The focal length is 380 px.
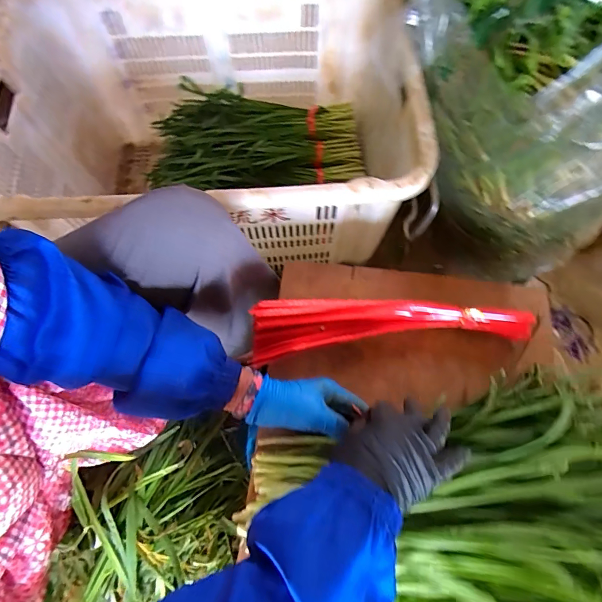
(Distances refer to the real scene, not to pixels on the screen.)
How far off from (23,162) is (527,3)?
2.499ft

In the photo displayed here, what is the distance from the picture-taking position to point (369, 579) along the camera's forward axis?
0.862 feet

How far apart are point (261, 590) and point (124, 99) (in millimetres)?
961

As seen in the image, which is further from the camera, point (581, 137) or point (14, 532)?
point (581, 137)

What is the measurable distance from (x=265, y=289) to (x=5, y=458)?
353 millimetres

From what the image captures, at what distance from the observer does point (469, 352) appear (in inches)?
19.64

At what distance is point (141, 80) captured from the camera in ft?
2.583

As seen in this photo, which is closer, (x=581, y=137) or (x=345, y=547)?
(x=345, y=547)

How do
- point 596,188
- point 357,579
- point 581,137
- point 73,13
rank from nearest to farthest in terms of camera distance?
1. point 357,579
2. point 581,137
3. point 596,188
4. point 73,13

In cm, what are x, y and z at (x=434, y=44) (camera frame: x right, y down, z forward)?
(19.0, -36.5, 54.4)

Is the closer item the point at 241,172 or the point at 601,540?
the point at 601,540

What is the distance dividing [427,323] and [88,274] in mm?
376

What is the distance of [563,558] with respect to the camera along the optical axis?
32.9 centimetres

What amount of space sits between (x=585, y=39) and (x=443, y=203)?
0.294 metres

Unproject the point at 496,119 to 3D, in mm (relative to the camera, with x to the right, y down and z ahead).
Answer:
(249, -231, 487)

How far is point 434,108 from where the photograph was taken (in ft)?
1.831

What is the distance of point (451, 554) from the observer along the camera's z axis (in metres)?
0.342

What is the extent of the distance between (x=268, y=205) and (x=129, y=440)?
0.376 metres

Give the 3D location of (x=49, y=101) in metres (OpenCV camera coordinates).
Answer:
(-0.451, -0.358, 0.685)

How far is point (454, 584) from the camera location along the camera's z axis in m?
0.327

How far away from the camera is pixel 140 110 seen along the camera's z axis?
87.3 cm

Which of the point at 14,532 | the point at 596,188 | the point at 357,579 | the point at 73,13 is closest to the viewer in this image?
the point at 357,579

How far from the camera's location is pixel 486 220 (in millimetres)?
611
